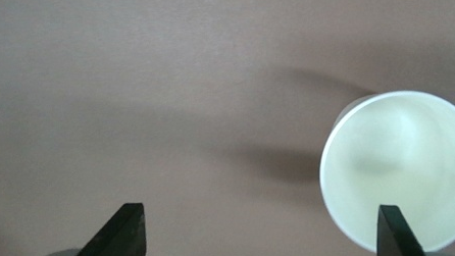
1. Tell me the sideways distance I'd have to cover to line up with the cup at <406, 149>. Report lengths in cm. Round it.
right 9
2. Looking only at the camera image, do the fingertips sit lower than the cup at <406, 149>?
yes
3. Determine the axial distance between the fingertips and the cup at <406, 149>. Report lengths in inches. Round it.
3
